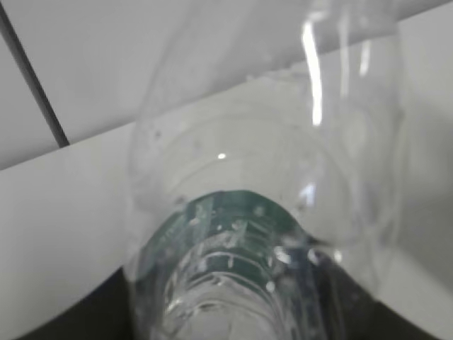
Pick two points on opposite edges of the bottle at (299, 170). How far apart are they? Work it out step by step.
Real size ≈ 23.3 cm
Endpoints: (129, 170), (401, 170)
Size in the image = 401 - 129 = 272 px
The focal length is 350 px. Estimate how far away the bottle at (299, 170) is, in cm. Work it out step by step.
Depth = focal length * real size / size in the image = 350 * 23.3 / 272 = 30.0 cm
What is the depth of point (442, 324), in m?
0.225
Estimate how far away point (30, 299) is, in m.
0.224
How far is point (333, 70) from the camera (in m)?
0.395
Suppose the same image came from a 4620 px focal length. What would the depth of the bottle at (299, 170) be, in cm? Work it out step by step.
Depth = focal length * real size / size in the image = 4620 * 23.3 / 272 = 395.8 cm
